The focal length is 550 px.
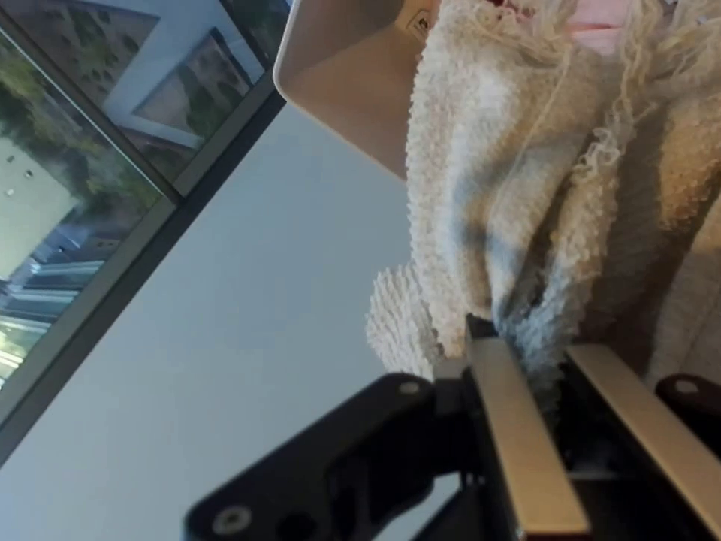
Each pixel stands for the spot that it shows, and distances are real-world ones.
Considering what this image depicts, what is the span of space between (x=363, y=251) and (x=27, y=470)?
0.754m

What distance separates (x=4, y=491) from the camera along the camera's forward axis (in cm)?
108.2

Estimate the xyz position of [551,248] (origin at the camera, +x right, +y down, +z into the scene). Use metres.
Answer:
(0.046, -0.005, 0.128)

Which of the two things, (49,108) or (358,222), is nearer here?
(358,222)

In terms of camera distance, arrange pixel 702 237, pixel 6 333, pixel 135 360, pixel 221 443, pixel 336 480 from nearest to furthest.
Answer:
1. pixel 336 480
2. pixel 702 237
3. pixel 221 443
4. pixel 135 360
5. pixel 6 333

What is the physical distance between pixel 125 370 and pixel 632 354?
1.071 metres

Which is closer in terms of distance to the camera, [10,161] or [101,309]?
[101,309]

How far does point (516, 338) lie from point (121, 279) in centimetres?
129.0

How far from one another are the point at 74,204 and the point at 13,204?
23.8 centimetres

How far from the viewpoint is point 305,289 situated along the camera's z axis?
941mm

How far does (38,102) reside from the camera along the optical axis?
251.3 cm

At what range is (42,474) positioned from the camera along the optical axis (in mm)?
1053

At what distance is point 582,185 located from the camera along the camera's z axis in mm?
122

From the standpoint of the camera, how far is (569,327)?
0.125 m

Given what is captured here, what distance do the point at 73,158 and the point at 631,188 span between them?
2.883 meters

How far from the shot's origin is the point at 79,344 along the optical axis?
1.271 metres

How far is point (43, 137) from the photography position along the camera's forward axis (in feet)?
8.359

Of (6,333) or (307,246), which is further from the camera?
(6,333)

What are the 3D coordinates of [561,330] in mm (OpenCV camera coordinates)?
(47, 14, 125)

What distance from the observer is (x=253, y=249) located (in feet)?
3.434

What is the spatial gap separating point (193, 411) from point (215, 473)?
0.121 metres

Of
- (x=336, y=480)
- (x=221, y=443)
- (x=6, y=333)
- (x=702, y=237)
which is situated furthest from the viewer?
(x=6, y=333)

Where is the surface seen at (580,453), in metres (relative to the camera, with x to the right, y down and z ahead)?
(0.049, 0.041, 0.118)
